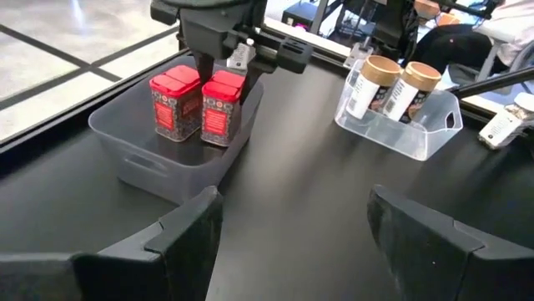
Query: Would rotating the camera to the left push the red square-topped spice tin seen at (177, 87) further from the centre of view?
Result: No.
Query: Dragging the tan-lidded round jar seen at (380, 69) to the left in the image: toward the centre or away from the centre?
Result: Toward the centre.
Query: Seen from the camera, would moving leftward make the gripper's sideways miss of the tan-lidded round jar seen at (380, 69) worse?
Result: Yes.
